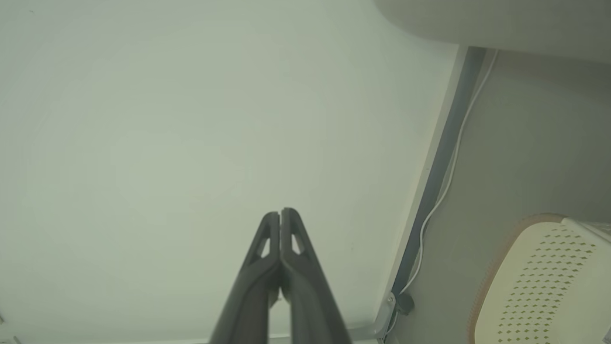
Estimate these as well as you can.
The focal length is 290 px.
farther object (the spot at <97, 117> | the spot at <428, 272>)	The spot at <428, 272>.
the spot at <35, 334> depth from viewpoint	766 millimetres.
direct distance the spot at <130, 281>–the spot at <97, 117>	470 millimetres.
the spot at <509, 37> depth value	243 millimetres.
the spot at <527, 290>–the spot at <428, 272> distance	413 millimetres.
